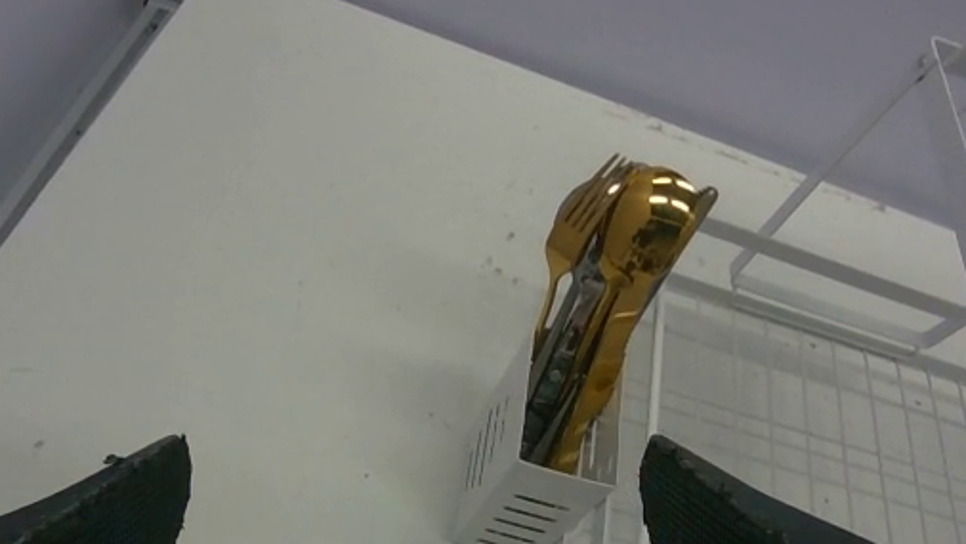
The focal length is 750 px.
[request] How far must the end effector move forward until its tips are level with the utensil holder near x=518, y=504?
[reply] 115mm.
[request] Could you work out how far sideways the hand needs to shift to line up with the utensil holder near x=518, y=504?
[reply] Right by 44mm.
